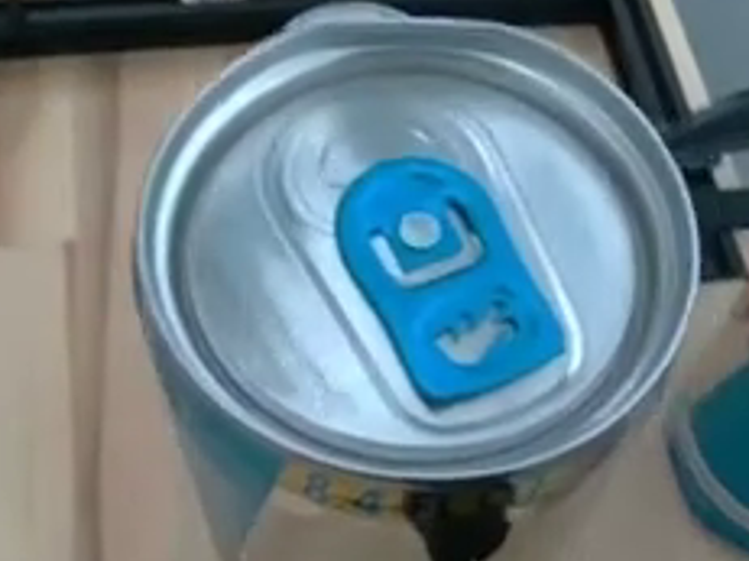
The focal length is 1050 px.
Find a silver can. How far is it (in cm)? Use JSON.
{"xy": [419, 235], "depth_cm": 10.7}
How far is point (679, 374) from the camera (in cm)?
24.2
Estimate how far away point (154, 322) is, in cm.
10.3
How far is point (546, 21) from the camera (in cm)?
49.2
